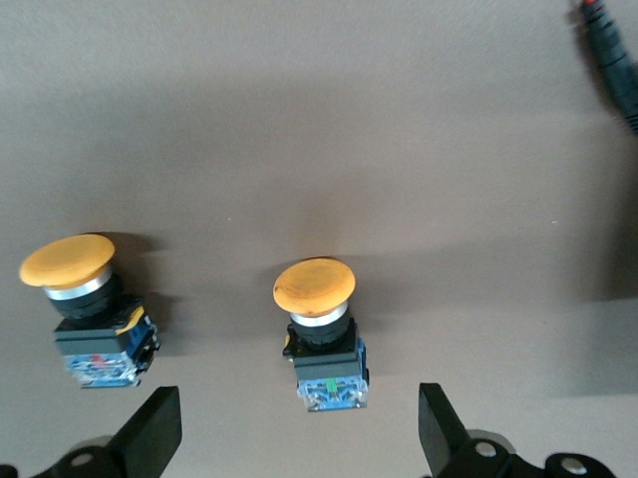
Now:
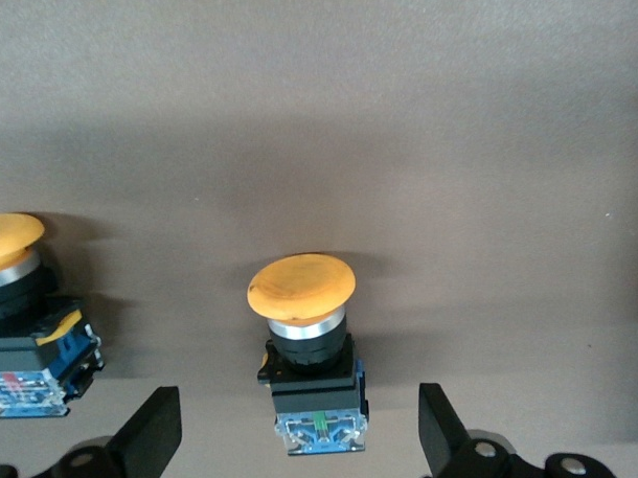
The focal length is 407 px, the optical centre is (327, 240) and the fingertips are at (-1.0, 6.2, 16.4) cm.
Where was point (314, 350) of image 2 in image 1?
[325, 334]
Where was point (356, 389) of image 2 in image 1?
[358, 361]
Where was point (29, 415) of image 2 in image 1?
[111, 385]
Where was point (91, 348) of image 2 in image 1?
[150, 334]
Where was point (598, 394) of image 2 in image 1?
[554, 359]
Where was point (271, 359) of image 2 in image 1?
[292, 340]
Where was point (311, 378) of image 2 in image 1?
[324, 354]
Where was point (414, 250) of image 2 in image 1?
[402, 252]
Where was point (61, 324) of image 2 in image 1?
[131, 318]
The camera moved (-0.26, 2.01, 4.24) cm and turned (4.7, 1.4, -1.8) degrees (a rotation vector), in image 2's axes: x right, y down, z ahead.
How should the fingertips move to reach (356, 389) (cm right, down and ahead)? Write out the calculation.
Match in image 1: (358, 361)
Lens distortion: small, but the shift is too small to rely on once the turn is undone
Depth ≈ 15.1 cm
Right of the camera = (x - centre x) * depth / focal length = (356 - 327) * 15.1 / 407 = 1.1 cm
Down from the camera = (y - centre y) * depth / focal length = (389 - 240) * 15.1 / 407 = 5.5 cm
From the fingertips = (right, down, depth) - fingertips = (1.1, 5.5, 15.1) - (-1.0, 6.2, 16.4) = (2.1, -0.7, -1.3) cm
Between the fingers? maybe
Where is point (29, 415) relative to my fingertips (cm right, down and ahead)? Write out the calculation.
Match in image 1: (111, 385)
Lens distortion: small
With the camera's turn undone = (111, 385) rotated by (-4.7, -1.4, 1.8) degrees = (85, 419)
Shift in x = 85 - 29 = 56 px
Pixels from centre = 85 - 327 = -242 px
Depth = (focal length * move right - pixels from centre * move ahead) / shift = (407 * (-0.26) - (-242) * 4.24) / 56 = (-105.82 - (-1026.08)) / 56 = 920.26 / 56 = 16.4 cm
Right of the camera ≈ -12.1 cm
Down from the camera ≈ 7.2 cm
From the fingertips = (right, down, depth) - fingertips = (-12.1, 7.2, 16.4) - (-1.0, 6.2, 16.4) = (-11.1, 1.0, 0.0) cm
Between the fingers? no
